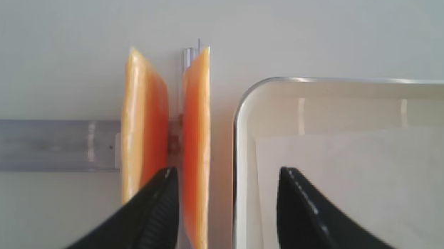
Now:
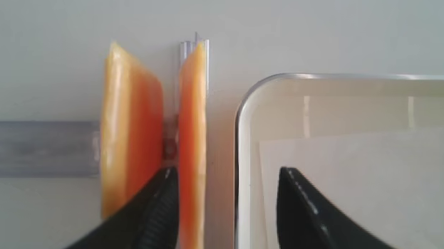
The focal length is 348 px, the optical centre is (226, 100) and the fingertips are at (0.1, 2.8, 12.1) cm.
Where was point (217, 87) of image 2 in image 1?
[216, 89]
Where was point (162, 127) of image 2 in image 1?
[167, 125]
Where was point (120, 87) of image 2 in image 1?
[137, 85]
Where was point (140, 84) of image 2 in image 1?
[152, 84]
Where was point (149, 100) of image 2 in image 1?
[158, 100]
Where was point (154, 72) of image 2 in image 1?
[161, 75]
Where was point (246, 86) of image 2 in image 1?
[244, 88]
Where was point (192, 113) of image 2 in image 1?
[197, 112]
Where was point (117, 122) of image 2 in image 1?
[135, 116]
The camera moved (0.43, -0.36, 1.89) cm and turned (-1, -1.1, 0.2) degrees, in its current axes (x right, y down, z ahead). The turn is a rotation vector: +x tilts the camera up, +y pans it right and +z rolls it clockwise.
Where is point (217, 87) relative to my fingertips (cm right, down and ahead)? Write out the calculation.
Match in image 1: (216, 89)
Lens distortion: small
With the camera's turn undone = (216, 89) rotated by (1, 1.1, -0.2) degrees = (223, 83)
Shift in x = 223 - 217 = 6 px, too small to triangulate
Estimated depth ~ 22.0 cm
Right of the camera = (x - centre x) * depth / focal length = (217 - 226) * 22.0 / 348 = -0.6 cm
Down from the camera = (y - centre y) * depth / focal length = (87 - 100) * 22.0 / 348 = -0.8 cm
From the fingertips = (right, down, depth) - fingertips = (-0.6, -0.8, 22.0) - (0.1, 2.8, 12.1) = (-0.7, -3.6, 9.9) cm
Between the fingers? no
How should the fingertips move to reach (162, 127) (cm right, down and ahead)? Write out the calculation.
Match in image 1: (167, 125)
Lens distortion: small
With the camera's turn undone = (167, 125) rotated by (1, 1.1, -0.2) degrees = (174, 119)
Shift in x = 174 - 162 = 12 px
Pixels from centre = 174 - 226 = -52 px
Depth = (focal length * move right - pixels from centre * move ahead) / shift = (348 * 0.43 - (-52) * 1.89) / 12 = (149.64 - (-98.28)) / 12 = 247.92 / 12 = 20.7 cm
Right of the camera = (x - centre x) * depth / focal length = (162 - 226) * 20.7 / 348 = -3.8 cm
Down from the camera = (y - centre y) * depth / focal length = (127 - 100) * 20.7 / 348 = 1.6 cm
From the fingertips = (right, down, depth) - fingertips = (-3.8, 1.6, 20.7) - (0.1, 2.8, 12.1) = (-3.9, -1.2, 8.6) cm
Between the fingers? no
